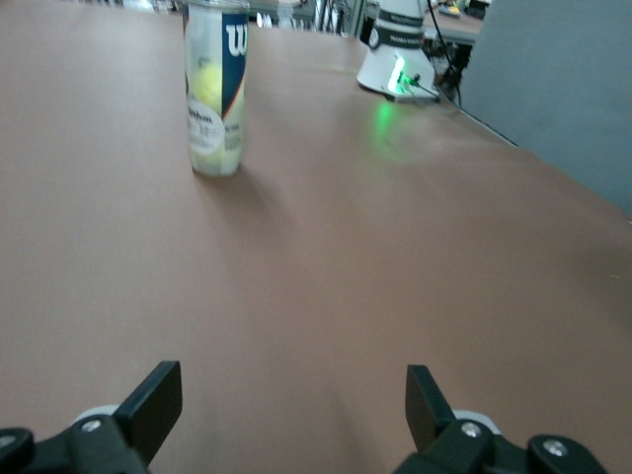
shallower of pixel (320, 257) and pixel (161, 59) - pixel (320, 257)
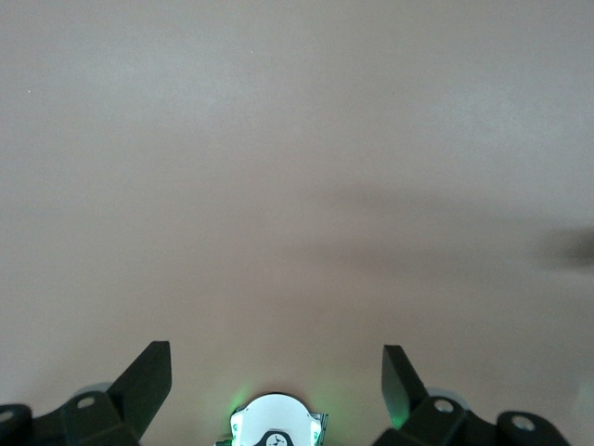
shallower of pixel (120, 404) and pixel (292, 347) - pixel (120, 404)
